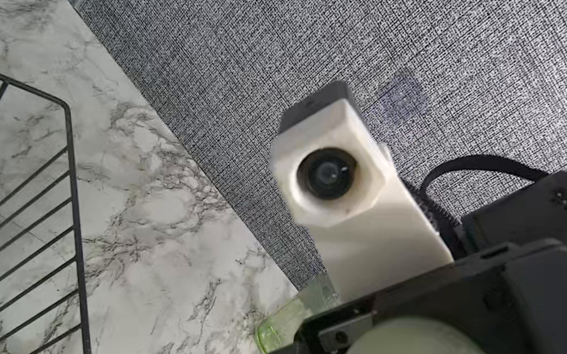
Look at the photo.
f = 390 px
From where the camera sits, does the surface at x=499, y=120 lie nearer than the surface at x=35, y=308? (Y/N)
N
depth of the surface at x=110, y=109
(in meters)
I'd say 0.607 m.
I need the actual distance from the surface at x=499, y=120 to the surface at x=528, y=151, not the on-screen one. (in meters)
My estimate is 0.068 m.
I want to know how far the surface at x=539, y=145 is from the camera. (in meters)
About 0.624 m.
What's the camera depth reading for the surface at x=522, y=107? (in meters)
Close to 0.616 m.
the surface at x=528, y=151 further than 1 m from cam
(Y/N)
N
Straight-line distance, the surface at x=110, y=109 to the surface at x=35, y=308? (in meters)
My estimate is 0.331 m.
